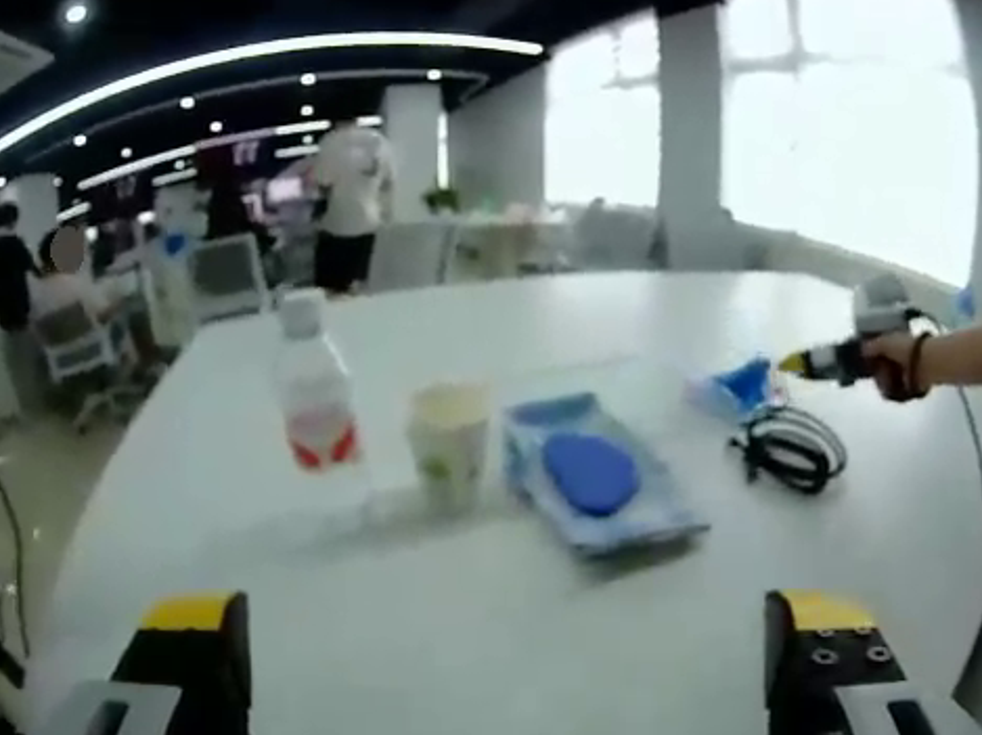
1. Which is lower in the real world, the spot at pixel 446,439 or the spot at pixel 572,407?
spot at pixel 572,407
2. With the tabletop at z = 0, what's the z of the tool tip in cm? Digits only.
12.3
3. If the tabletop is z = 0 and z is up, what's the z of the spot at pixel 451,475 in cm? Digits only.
3.5
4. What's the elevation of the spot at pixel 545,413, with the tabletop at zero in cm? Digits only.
1.9
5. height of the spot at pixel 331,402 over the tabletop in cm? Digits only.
10.6
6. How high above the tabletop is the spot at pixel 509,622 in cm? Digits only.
0.0
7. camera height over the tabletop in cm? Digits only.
22.5
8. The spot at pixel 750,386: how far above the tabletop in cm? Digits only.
2.1
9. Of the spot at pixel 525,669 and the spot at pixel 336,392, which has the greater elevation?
spot at pixel 336,392
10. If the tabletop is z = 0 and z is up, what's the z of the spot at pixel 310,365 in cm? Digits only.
13.1
